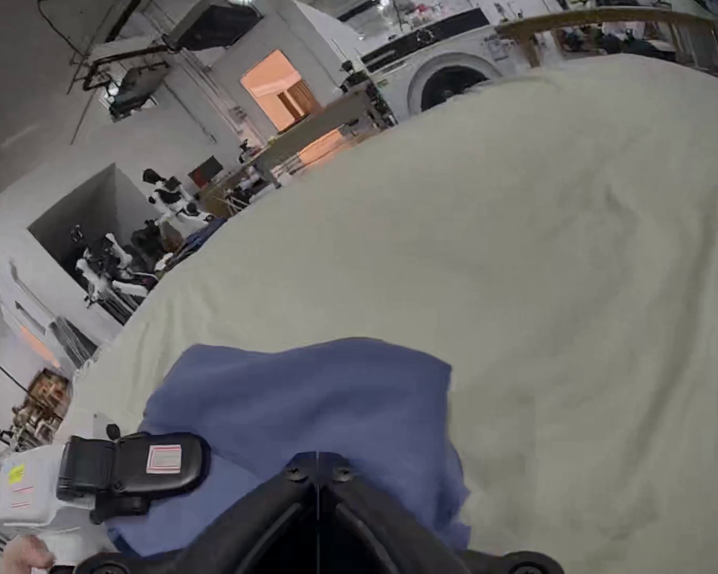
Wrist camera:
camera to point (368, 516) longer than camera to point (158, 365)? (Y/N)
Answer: N
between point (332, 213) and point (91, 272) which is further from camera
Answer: point (91, 272)
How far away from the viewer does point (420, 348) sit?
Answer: 18.2 centimetres
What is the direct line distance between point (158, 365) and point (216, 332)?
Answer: 15.0 centimetres
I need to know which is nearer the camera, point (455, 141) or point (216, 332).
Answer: point (216, 332)
